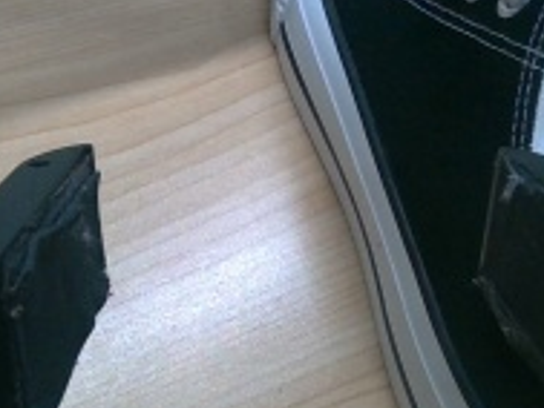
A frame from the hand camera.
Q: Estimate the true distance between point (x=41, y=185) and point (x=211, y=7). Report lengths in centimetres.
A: Estimated: 15.5 cm.
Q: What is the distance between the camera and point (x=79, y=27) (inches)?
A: It's roughly 8.2 in from the lens.
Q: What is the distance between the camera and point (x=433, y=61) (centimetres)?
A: Looks like 17.5 cm.
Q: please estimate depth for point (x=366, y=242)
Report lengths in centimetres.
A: It's about 17.5 cm away.
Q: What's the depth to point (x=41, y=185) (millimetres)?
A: It's about 89 mm away.
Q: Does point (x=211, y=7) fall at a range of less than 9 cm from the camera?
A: no
